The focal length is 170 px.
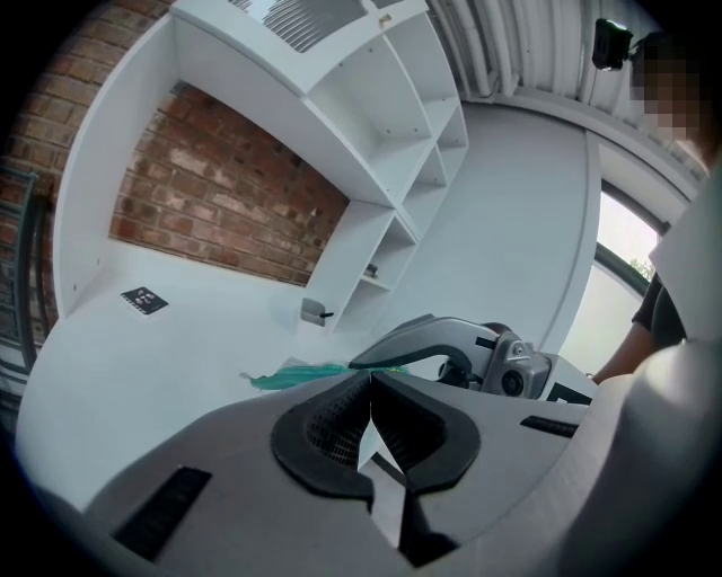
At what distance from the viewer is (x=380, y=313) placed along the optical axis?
80.8 cm

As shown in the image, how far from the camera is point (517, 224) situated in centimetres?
64.6

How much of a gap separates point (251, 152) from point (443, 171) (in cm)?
74.4

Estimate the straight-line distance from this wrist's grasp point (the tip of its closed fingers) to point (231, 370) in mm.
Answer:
317

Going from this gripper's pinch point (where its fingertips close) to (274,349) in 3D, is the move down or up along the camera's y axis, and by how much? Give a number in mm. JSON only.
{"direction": "down", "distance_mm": 107}

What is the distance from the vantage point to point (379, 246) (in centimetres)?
84.5

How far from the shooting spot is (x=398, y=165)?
534 mm

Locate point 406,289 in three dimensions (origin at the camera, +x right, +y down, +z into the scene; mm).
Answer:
(207, 19, 840)

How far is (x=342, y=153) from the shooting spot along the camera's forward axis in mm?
345

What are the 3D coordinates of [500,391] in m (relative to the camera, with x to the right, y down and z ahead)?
(0.096, 0.076, 0.091)

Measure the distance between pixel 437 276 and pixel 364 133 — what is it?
0.700 metres

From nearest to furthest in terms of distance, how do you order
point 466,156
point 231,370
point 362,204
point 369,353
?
point 369,353 → point 231,370 → point 362,204 → point 466,156

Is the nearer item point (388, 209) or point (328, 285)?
point (388, 209)

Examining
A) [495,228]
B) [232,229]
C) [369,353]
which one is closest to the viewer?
[369,353]

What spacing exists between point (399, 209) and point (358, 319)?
0.540 metres

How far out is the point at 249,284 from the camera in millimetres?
513

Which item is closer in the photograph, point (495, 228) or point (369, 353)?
point (369, 353)

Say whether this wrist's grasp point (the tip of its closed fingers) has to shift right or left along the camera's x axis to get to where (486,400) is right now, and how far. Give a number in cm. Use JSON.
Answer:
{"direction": "right", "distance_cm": 4.3}

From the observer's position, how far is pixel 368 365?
12.2 centimetres

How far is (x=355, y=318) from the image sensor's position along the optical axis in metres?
0.841

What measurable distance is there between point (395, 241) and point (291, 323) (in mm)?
584

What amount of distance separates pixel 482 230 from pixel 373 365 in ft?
2.908

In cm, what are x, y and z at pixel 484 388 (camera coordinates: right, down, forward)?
(9.1, 7.9, 10.3)

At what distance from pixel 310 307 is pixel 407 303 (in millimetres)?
472

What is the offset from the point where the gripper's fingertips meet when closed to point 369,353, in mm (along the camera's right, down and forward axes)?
(-5, -2, 13)

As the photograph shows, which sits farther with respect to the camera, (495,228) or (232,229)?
(495,228)

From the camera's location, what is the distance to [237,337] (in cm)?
33.8
